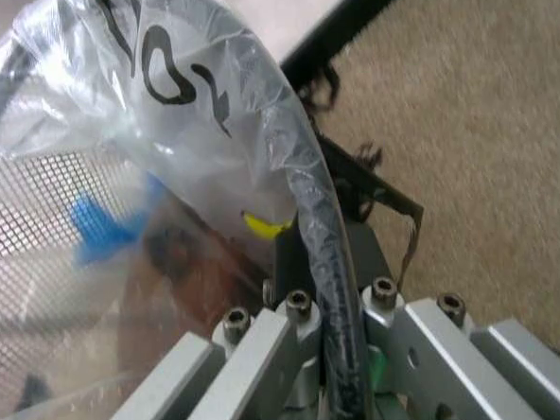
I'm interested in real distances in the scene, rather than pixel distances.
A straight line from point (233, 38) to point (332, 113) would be 33 cm long.
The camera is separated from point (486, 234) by 28 cm.
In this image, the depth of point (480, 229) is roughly 29 cm.
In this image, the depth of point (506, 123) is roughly 30 cm.
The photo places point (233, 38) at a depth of 11 cm.
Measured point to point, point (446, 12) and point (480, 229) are 20 cm apart.
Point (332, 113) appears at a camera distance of 42 cm.
